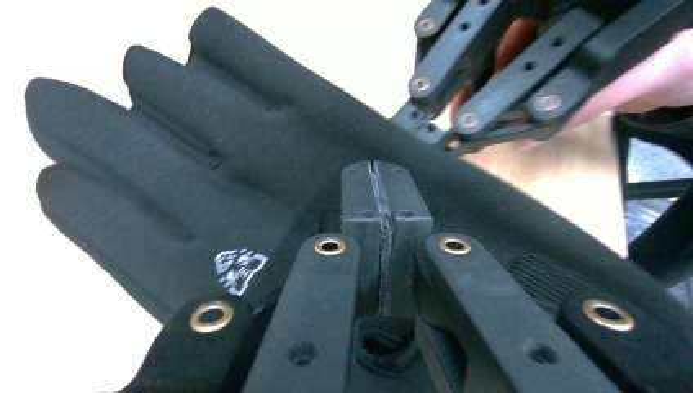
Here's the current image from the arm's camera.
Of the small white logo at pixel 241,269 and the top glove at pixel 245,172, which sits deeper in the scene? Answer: the top glove
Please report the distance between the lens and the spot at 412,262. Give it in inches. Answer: about 3 in
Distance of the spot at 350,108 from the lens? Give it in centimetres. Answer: about 14 cm
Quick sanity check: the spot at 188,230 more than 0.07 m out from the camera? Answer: yep
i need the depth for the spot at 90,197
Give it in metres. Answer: about 0.14 m
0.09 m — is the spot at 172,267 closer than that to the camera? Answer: nope
